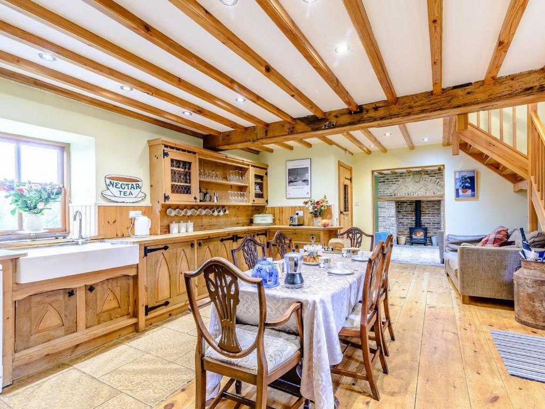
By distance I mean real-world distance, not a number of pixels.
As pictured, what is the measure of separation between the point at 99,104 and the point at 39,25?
53.7 inches

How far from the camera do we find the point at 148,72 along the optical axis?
243 centimetres

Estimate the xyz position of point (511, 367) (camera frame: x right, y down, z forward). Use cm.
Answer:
(188, 128, 221)

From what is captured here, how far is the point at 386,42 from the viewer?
2.16 m

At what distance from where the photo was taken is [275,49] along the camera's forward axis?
2223 millimetres

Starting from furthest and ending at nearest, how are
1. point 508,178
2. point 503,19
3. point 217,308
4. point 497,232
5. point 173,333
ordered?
point 508,178, point 497,232, point 173,333, point 503,19, point 217,308

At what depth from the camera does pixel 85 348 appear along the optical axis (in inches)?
103

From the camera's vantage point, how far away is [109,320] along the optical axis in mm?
2791

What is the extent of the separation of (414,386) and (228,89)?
3.05 meters

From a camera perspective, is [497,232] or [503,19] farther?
[497,232]

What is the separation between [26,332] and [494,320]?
4.49 meters

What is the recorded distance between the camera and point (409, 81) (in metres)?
2.80

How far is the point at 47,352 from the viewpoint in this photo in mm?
2295

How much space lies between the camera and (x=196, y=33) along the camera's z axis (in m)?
2.01

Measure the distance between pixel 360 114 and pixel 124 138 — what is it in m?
2.96

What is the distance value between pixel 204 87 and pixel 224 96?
285mm

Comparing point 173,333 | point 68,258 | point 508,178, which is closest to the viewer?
point 68,258

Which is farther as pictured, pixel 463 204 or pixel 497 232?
pixel 463 204

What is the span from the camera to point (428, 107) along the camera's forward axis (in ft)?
9.89

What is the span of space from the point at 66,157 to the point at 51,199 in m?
0.63

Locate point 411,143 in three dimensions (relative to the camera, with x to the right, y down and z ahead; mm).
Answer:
(2711, -1187, 5465)

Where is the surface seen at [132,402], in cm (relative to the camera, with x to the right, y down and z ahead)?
(-94, 133, 189)

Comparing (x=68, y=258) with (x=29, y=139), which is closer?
(x=68, y=258)
